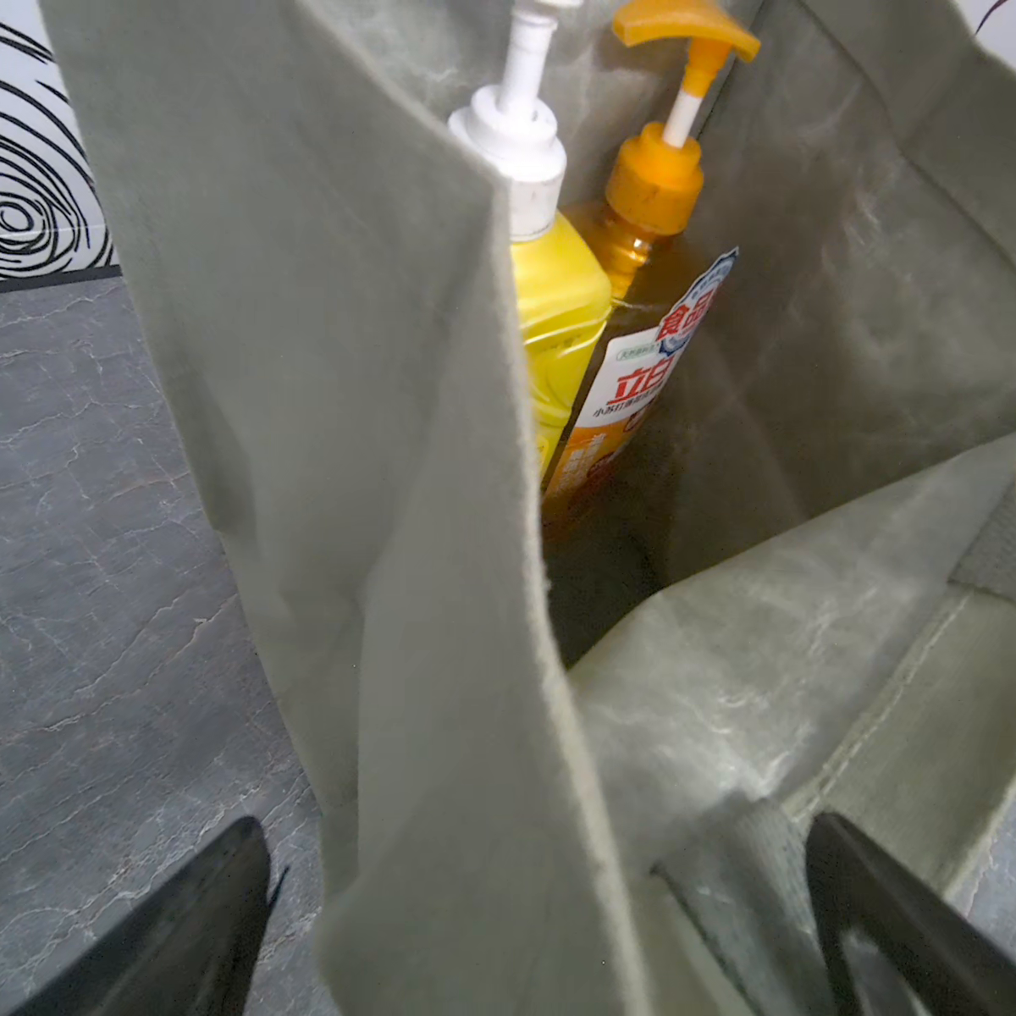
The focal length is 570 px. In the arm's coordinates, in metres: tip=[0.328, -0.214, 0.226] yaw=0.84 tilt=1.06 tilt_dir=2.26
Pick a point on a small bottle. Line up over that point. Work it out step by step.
Small bottle: at (667, 280)
Going straight down, the gripper lands at: (421, 883)
Gap right in the picture ≈ 0.063 m
Gap up in the picture ≈ 0.189 m
Picture right, in the arm's axes = (cos(yaw), sin(yaw)) = (cos(0.84), sin(0.84)) = (0.667, 0.745)
Picture up, in the arm's axes = (-sin(yaw), cos(yaw)) = (-0.745, 0.667)
Move = gap right × picture right + gap up × picture up = 0.063 × (0.667, 0.745) + 0.189 × (-0.745, 0.667) = (-0.099, 0.173) m
Goal = tip + move = (0.328, -0.214) + (-0.099, 0.173) = (0.229, -0.041) m
Length of the move = √((-0.099)² + 0.173²) = 0.199 m
Lined up to begin with (within 0.02 m)? 0.199 ≥ 0.02, so no
